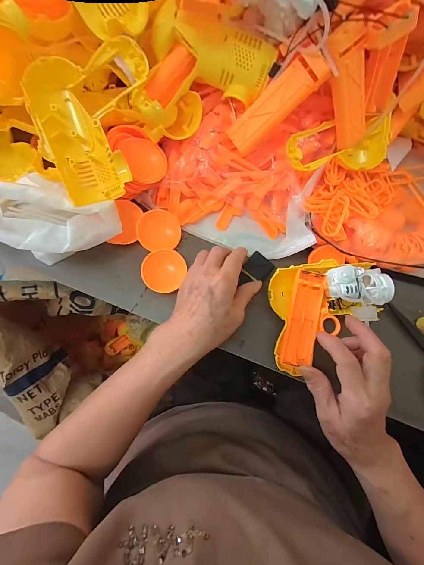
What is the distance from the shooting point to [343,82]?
258mm

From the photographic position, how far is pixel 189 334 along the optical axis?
24.5 cm

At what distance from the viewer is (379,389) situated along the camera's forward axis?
23.6 centimetres

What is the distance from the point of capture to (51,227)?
0.289 m

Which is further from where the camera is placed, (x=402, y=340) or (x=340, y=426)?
(x=402, y=340)

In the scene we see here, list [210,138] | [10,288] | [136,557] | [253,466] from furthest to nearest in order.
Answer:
1. [10,288]
2. [210,138]
3. [253,466]
4. [136,557]

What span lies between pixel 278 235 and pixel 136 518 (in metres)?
0.317

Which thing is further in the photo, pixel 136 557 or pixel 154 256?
pixel 154 256

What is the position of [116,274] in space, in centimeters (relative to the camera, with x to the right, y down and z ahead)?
(-12.4, -1.1, 33.5)

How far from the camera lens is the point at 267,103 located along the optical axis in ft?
0.895

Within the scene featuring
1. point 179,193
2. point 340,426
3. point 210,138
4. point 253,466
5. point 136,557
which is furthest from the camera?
point 179,193

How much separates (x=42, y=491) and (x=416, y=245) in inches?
18.00

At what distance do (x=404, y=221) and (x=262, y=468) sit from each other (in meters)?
0.342

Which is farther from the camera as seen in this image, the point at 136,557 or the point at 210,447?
the point at 210,447

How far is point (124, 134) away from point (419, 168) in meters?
0.408

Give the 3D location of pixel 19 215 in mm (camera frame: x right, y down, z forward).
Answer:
(-234, -81, 315)

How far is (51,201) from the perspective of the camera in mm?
276

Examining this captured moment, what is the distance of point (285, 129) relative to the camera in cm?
31.1

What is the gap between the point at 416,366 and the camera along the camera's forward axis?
31.4 centimetres

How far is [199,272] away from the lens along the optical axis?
265 mm

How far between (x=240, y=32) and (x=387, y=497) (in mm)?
477

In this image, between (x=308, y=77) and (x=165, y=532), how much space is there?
0.398 metres

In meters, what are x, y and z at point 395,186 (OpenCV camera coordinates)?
(0.252, -0.131, 0.355)
